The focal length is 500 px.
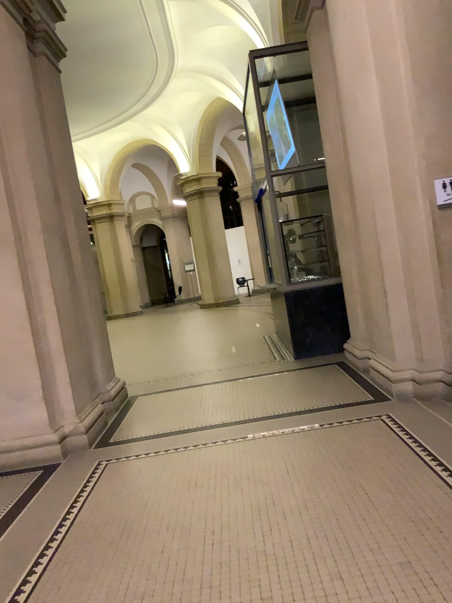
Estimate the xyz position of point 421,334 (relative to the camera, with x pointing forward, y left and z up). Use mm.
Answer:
(4352, -1704, -343)

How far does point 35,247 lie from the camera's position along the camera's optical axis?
435 centimetres

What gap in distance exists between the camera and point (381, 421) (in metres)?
3.90

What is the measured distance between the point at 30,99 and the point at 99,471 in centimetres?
343

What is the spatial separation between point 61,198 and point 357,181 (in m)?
2.88

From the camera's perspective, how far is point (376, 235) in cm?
449

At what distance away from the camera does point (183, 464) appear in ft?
12.2

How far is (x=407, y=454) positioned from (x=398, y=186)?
2.25m

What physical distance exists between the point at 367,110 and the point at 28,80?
3.15m

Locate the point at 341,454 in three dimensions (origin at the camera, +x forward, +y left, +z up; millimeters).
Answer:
(3422, -794, -1088)

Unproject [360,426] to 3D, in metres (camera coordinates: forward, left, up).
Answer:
(3.88, -1.05, -1.02)

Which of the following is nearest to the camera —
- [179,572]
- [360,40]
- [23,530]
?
[179,572]

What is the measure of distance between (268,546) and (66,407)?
2.60m

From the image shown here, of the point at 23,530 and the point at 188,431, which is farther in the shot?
the point at 188,431

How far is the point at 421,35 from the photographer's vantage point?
407cm

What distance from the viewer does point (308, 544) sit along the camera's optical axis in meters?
2.44

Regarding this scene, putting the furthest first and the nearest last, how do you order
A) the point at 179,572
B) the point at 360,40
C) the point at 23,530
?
the point at 360,40
the point at 23,530
the point at 179,572

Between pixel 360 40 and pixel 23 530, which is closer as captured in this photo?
pixel 23 530

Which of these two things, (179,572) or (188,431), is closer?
(179,572)

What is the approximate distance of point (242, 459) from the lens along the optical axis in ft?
11.9

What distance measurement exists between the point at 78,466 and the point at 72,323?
1412mm

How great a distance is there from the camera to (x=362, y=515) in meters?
2.62

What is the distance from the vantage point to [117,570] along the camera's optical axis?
248 cm
